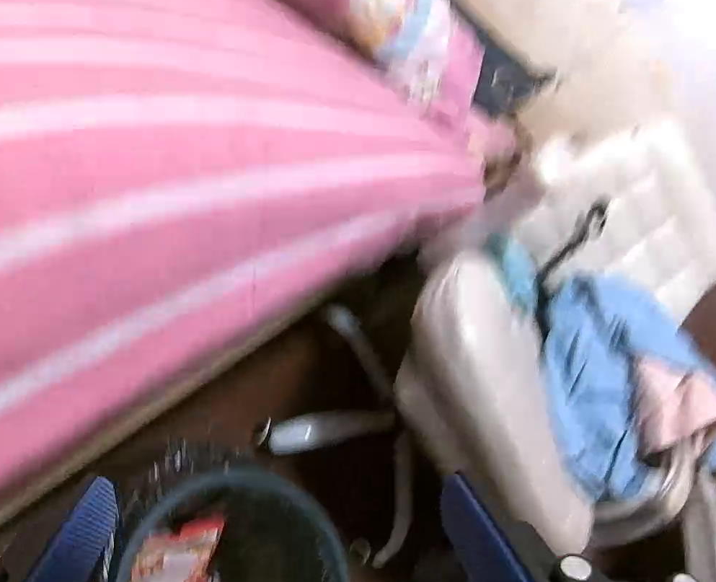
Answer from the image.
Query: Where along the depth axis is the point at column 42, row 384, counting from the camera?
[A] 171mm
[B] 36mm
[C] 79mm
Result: A
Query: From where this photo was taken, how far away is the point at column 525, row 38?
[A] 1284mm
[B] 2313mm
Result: A
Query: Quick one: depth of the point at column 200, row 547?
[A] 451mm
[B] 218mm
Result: A
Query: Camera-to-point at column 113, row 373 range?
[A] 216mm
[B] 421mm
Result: A
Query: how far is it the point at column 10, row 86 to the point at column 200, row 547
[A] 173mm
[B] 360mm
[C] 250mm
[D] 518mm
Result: D
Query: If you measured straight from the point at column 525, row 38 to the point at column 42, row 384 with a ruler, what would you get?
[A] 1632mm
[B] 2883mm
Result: A
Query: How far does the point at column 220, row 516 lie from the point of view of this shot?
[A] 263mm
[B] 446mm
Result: B
